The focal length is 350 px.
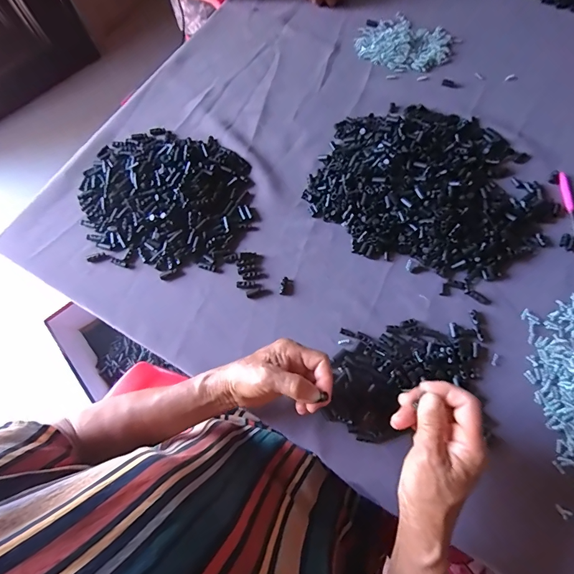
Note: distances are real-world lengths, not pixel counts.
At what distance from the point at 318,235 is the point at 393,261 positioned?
0.356 feet

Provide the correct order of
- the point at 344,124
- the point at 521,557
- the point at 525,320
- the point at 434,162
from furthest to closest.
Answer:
the point at 344,124 → the point at 434,162 → the point at 525,320 → the point at 521,557

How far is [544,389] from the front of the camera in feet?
1.325

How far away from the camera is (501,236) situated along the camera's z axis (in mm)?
466

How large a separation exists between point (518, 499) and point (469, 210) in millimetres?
338

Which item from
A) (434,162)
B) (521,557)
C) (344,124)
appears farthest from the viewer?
(344,124)

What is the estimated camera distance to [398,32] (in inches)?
24.68

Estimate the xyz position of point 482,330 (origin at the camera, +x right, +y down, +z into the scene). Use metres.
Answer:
(0.239, 0.054, 0.432)

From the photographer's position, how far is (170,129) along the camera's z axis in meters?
0.585

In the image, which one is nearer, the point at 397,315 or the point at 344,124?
the point at 397,315

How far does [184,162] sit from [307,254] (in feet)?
0.747

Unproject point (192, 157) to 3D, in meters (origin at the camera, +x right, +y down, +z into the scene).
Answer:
(-0.141, -0.191, 0.524)

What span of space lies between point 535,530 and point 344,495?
20.5 cm

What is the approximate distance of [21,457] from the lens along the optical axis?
10.40 inches

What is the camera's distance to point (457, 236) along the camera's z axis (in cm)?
45.2

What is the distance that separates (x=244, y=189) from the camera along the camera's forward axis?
1.731ft

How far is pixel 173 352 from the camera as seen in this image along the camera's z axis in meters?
0.450

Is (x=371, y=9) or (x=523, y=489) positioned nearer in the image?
(x=523, y=489)

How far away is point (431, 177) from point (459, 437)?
1.106ft

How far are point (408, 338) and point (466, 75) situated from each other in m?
0.473

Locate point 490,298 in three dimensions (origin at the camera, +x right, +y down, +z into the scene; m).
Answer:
(0.257, 0.015, 0.445)

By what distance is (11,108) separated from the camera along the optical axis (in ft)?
4.643

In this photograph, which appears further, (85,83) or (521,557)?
(85,83)
